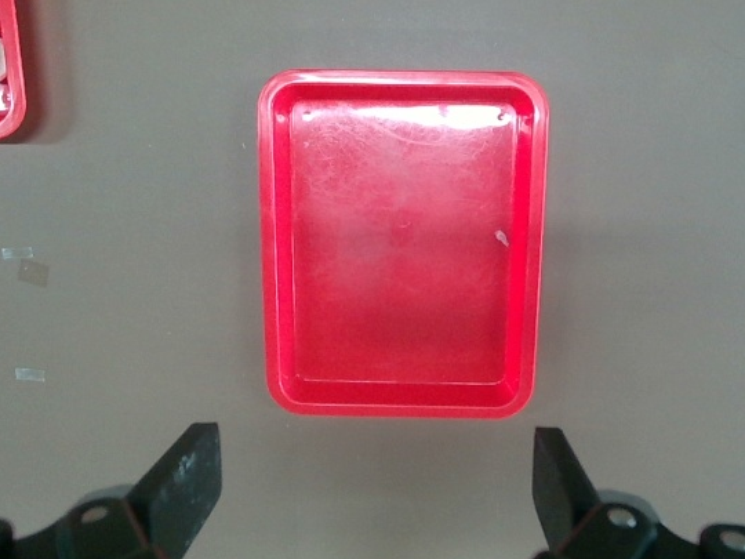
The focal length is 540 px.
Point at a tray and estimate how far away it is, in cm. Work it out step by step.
Position in the image: (403, 257)
Endpoints: (399, 415), (404, 72)
Size in pixels = sqrt((404 - 399)**2 + (415 - 72)**2) = 343 px
True size ~ 33.0 cm
Depth = focal length * true size / size in pixels = 540 * 33.0 / 343 = 52.0 cm
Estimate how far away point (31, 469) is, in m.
0.58
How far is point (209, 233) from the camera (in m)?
0.54
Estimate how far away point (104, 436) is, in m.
0.57
